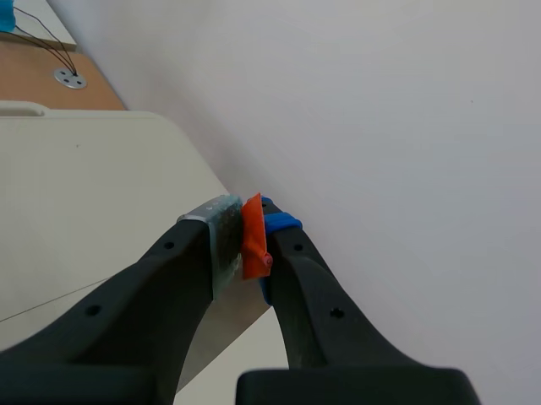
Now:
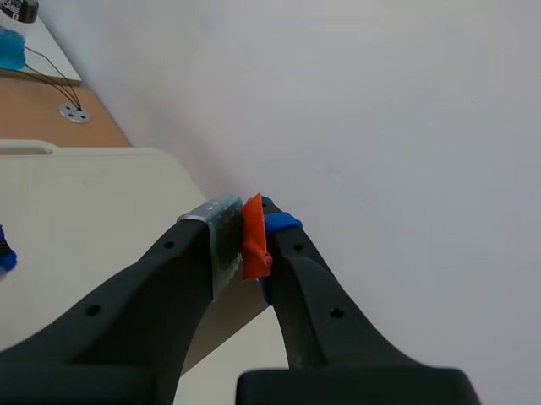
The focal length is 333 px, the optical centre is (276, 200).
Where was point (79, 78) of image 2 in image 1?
[73, 41]
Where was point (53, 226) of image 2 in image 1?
[46, 189]
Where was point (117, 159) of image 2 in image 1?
[112, 122]
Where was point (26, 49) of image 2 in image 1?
[16, 9]
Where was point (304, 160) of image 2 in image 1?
[308, 125]
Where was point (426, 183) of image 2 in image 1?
[436, 147]
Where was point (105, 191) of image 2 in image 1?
[100, 155]
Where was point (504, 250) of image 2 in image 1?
[516, 217]
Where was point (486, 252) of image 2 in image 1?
[497, 219]
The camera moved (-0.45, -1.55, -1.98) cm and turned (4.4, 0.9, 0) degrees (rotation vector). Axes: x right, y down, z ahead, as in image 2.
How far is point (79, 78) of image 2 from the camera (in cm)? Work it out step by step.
Match in image 1: (73, 41)
Lens distortion: small
Corrected for the turn = (73, 41) rotated by (-4.4, -0.9, 0) degrees = (73, 70)
Parallax in y = 70 - 78 = -8 px, too small to triangulate
Depth ~ 95.7 cm
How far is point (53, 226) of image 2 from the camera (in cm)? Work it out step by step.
Match in image 1: (46, 189)
Lens distortion: small
Corrected for the turn = (46, 189) rotated by (-4.4, -0.9, 0) degrees = (38, 215)
Parallax in x = 38 - 53 = -15 px
Pixels from centre = 38 - 276 = -238 px
Depth = (focal length * move right - pixels from centre * move ahead) / parallax = (333 * (-0.45) - (-238) * (-1.98)) / (-15) = (-149.85 - 471.24) / (-15) = -621.09 / (-15) = 41.4 cm
